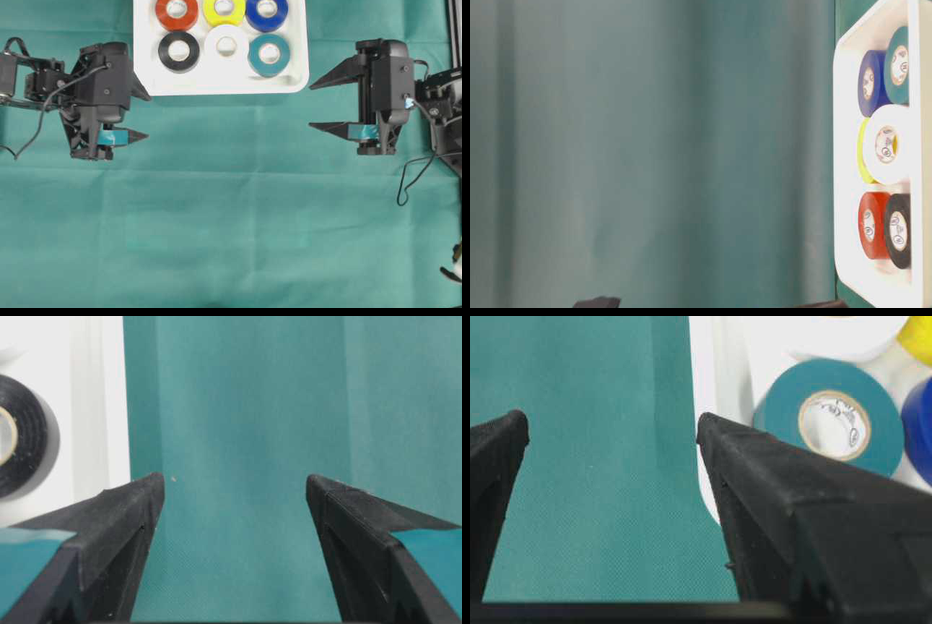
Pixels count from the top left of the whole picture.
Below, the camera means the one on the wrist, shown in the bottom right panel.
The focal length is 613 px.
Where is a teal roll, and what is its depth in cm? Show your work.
Pixel: (792, 402)
Edge pixels: (771, 387), (903, 431)
Size in the image = sqrt((903 - 771)^2 + (431 - 387)^2) = 139 px
Actual size ≈ 7.0 cm
Depth = focal length * actual size / size in the image = 613 * 7.0 / 139 = 30.9 cm
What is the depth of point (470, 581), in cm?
11.7
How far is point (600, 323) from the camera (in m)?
0.34
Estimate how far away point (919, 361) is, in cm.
34.4
